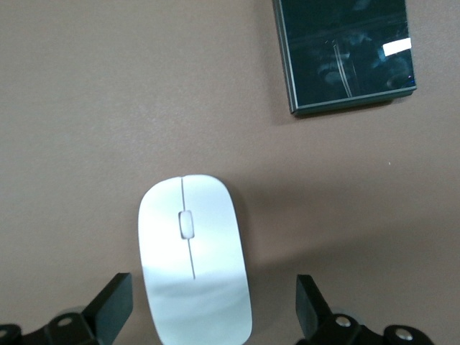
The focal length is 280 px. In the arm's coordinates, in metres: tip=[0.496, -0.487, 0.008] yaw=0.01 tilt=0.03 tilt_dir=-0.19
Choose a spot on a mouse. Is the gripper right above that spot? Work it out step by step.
Mouse: pixel (194, 269)
Spot straight below the gripper: (214, 280)
Error right in the image ~ -0.011 m
Error up in the image ~ 0.010 m
Image right, in the arm's axes = (cos(yaw), sin(yaw)) = (cos(0.01), sin(0.01)) = (1.000, 0.010)
Image up, in the arm's axes = (-sin(yaw), cos(yaw)) = (-0.010, 1.000)
Move = error right * image right + error up * image up = -0.011 * (1.000, 0.010) + 0.010 * (-0.010, 1.000) = (-0.011, 0.010) m
Target = tip + move = (0.496, -0.487) + (-0.011, 0.010) = (0.485, -0.477) m
Distance to move = sqrt((-0.011)**2 + 0.010**2) = 0.015 m
Lined up (within 0.02 m)? 0.015 < 0.02, so yes
